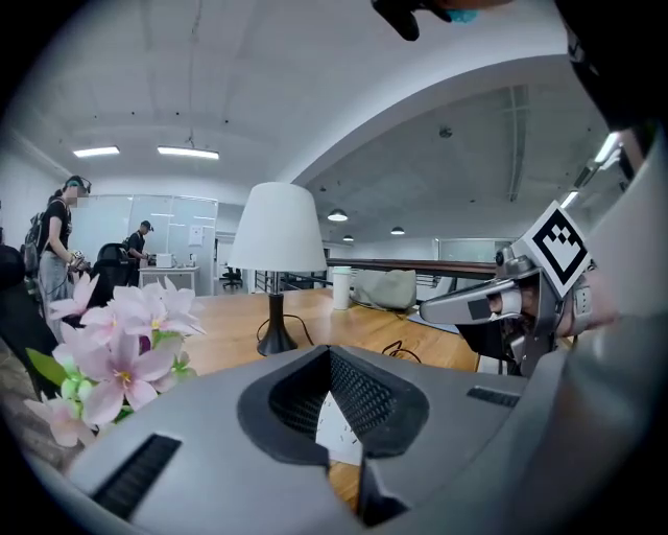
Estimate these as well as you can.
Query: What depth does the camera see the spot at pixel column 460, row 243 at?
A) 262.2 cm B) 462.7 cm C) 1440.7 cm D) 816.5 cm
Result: B
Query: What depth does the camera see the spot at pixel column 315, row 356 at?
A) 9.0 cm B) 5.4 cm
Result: A
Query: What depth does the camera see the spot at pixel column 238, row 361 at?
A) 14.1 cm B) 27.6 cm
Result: B
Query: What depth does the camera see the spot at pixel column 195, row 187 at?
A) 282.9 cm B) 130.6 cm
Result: A
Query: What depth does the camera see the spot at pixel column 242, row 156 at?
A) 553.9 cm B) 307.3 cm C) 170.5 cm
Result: B
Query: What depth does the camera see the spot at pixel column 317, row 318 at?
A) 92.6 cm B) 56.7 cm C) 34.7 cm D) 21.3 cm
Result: B
